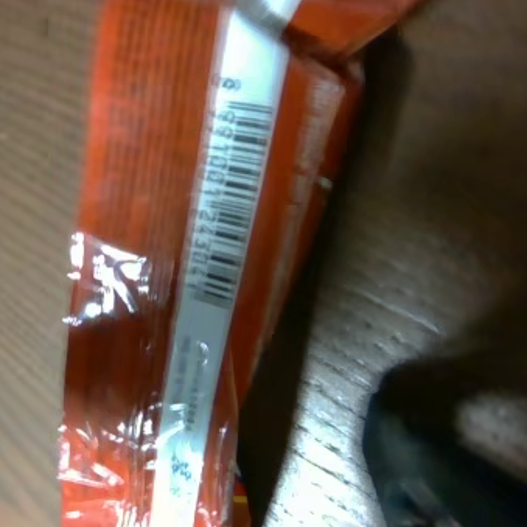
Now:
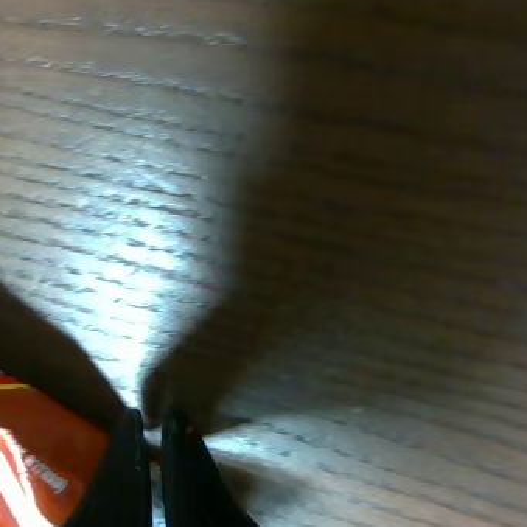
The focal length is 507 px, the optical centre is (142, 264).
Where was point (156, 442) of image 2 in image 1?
on the gripper
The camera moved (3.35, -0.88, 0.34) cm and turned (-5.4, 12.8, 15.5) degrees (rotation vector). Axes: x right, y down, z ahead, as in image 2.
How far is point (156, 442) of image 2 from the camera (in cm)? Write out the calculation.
Same point in image 1: it moves with the camera, so can't triangulate
Depth by eye ≈ 7.7 cm
